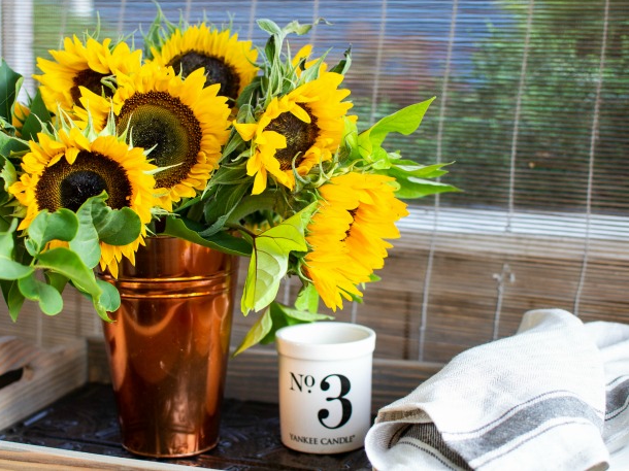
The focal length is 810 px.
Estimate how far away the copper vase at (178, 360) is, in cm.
75.4
